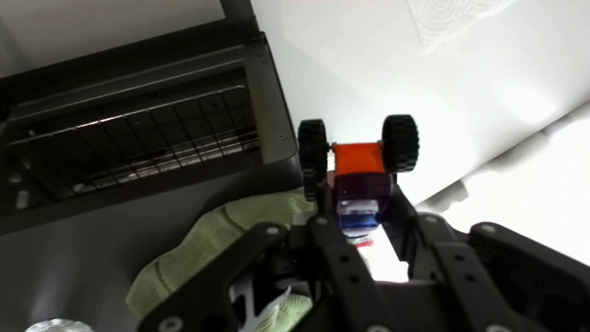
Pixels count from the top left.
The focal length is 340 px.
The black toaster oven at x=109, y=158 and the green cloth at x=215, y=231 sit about 0.193m from each other.
